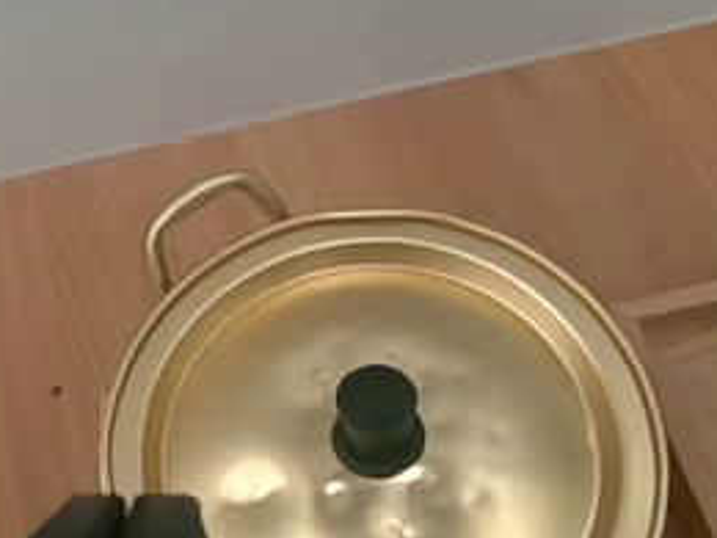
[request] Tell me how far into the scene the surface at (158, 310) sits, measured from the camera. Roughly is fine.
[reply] The surface at (158, 310) sits about 35 cm away.
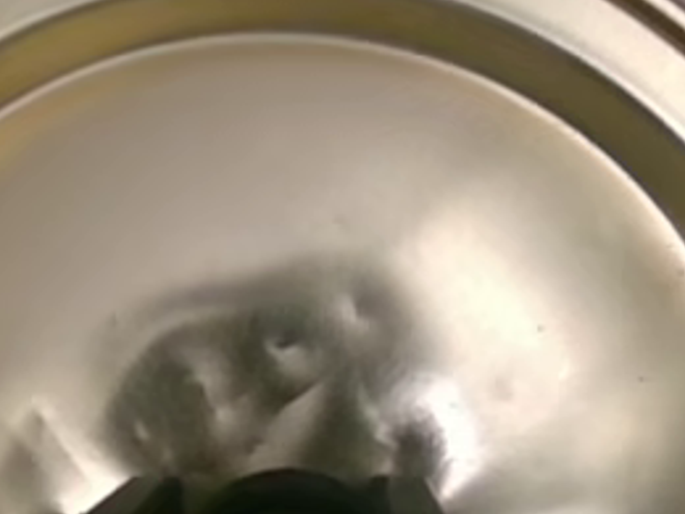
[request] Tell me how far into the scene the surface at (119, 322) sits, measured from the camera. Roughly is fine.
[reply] The surface at (119, 322) sits about 14 cm away.
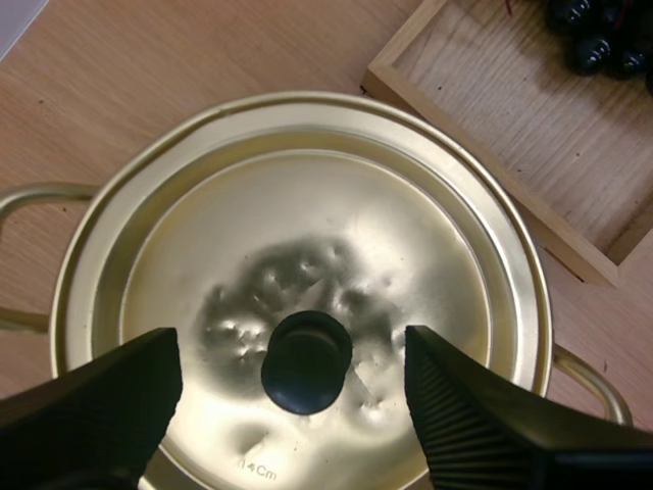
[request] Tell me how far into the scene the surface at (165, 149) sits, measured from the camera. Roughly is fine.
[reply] The surface at (165, 149) sits about 13 cm away.
